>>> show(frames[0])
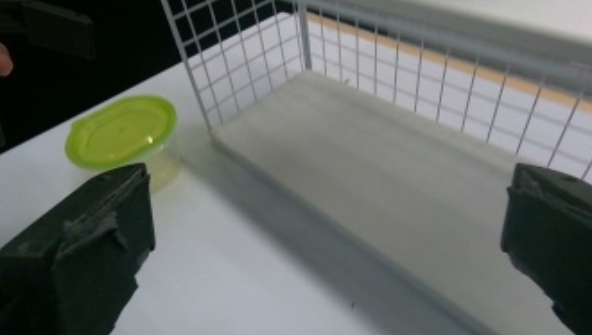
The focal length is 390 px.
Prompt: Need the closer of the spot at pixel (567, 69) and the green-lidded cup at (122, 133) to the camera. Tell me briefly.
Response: It looks like the spot at pixel (567, 69) is nearer.

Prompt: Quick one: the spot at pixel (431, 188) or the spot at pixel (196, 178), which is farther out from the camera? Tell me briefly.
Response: It's the spot at pixel (196, 178).

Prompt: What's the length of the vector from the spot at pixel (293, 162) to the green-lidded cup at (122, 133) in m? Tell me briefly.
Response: Roughly 0.164 m in a straight line.

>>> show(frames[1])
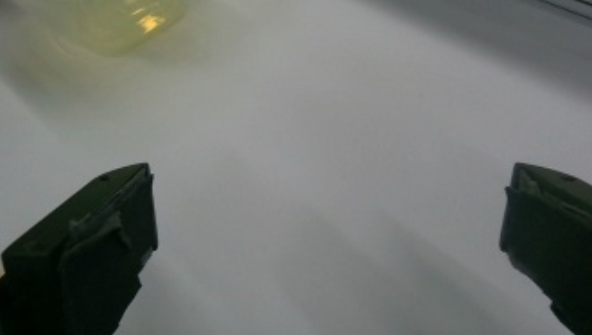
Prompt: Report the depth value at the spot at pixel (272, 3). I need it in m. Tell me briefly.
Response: 0.203 m.

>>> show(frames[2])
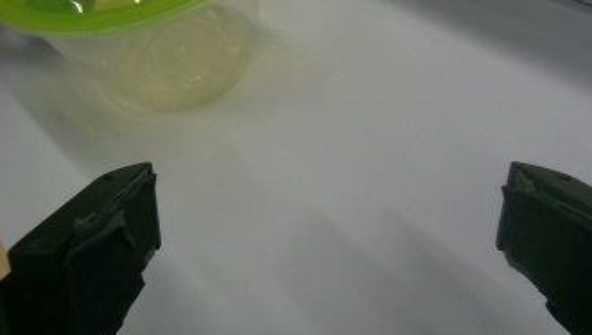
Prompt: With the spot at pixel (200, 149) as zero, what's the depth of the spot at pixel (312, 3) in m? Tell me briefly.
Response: The spot at pixel (312, 3) is farther by 0.033 m.

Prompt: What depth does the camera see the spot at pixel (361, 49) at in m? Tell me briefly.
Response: Looks like 0.176 m.

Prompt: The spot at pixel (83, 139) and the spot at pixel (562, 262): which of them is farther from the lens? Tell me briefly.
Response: The spot at pixel (83, 139) is further away.

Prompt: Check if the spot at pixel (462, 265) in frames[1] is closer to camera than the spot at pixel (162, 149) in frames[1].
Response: yes

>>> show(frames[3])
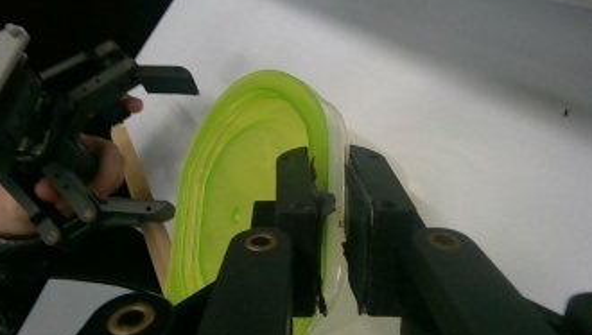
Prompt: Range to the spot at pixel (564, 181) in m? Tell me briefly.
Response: I'd say 0.142 m.

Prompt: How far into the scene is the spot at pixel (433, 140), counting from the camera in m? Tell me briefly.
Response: It's about 0.180 m away.

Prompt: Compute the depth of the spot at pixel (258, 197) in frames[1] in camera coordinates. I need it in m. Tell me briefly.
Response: 0.149 m.

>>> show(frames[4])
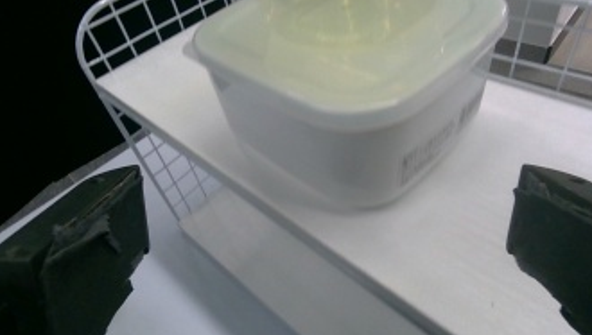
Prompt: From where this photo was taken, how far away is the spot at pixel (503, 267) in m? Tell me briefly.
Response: Looks like 0.151 m.

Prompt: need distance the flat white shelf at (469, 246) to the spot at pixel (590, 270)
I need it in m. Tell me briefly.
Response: That's roughly 0.091 m.

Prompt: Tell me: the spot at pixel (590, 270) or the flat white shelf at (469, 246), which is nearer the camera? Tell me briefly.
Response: The nearer one is the spot at pixel (590, 270).

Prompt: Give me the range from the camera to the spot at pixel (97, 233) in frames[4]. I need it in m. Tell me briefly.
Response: Approximately 0.072 m.

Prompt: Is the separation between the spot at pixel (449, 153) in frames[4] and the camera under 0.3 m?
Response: yes

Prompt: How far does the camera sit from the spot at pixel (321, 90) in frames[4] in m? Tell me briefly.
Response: Depth: 0.141 m.

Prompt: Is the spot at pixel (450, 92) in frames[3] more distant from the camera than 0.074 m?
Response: yes

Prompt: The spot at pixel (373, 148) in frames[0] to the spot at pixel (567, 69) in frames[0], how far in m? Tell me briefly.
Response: Looks like 0.240 m.

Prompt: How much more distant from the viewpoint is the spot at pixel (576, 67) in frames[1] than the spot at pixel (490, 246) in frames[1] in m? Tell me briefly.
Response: It's 0.029 m deeper.

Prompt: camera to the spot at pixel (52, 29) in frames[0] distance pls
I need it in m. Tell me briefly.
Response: 0.223 m or so.

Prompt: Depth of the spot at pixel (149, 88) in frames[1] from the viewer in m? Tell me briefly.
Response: It's 0.184 m away.

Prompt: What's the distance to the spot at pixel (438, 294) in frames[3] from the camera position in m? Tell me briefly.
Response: It's about 0.060 m away.

